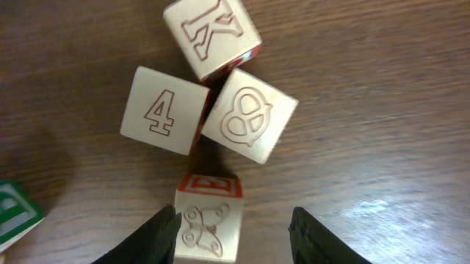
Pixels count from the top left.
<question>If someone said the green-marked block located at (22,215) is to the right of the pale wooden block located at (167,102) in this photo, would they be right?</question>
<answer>no</answer>
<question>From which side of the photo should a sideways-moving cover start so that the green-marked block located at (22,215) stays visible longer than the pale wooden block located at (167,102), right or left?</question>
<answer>right</answer>
